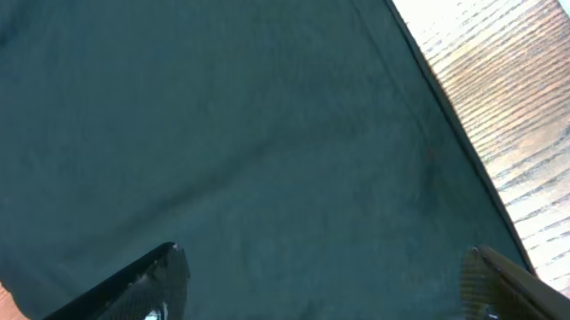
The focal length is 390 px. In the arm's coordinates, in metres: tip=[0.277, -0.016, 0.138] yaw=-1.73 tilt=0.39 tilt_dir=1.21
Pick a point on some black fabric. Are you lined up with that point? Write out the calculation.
Black fabric: at (193, 103)
Going straight down, the gripper lands at: (421, 101)
Gap right in the picture ≈ -0.167 m
Gap up in the picture ≈ -0.023 m
Picture right, in the arm's axes = (cos(yaw), sin(yaw)) = (cos(-1.73), sin(-1.73)) = (-0.159, -0.987)
Picture up, in the arm's axes = (-sin(yaw), cos(yaw)) = (0.987, -0.159)
Move = gap right × picture right + gap up × picture up = -0.167 × (-0.159, -0.987) + (-0.023) × (0.987, -0.159) = (0.004, 0.168) m
Goal = tip + move = (0.277, -0.016) + (0.004, 0.168) = (0.281, 0.152) m
Distance to move = √(0.004² + 0.168²) = 0.168 m
Lined up (within 0.02 m)? 0.168 ≥ 0.02, so no
